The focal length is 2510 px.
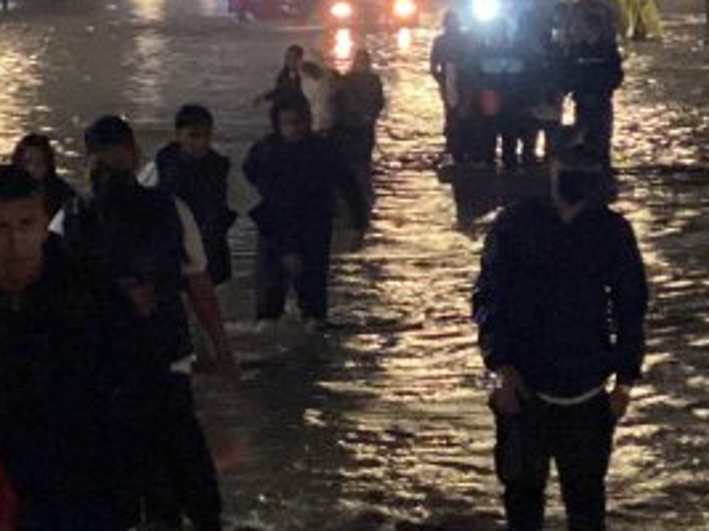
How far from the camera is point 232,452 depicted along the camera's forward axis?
34.3 feet

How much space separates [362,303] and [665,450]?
4301mm

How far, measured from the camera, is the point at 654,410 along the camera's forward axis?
11347 millimetres

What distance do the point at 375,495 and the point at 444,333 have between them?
388 centimetres

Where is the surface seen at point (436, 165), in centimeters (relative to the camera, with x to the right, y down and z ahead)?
(74, -90, 2290)

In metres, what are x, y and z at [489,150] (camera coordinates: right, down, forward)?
(1.19, -1.02, 22.34)

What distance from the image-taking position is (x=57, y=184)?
8563mm

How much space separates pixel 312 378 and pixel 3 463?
6.72 metres

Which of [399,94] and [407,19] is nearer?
[399,94]

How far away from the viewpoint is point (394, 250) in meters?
17.0

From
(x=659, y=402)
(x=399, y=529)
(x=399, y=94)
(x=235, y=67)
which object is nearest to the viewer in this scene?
(x=399, y=529)

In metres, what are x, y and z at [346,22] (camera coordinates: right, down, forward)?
(-0.18, -5.29, 54.92)

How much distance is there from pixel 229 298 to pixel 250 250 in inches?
96.8

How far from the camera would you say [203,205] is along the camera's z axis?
1155cm

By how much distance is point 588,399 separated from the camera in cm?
828

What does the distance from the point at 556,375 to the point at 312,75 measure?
8773mm

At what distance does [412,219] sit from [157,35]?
110ft

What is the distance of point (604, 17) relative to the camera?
2072 centimetres

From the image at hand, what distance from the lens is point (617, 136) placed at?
1005 inches

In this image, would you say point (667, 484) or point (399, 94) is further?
point (399, 94)

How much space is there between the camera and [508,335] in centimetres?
824

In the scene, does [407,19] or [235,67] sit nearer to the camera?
[235,67]

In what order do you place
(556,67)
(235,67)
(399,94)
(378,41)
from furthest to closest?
(378,41) > (235,67) > (399,94) > (556,67)
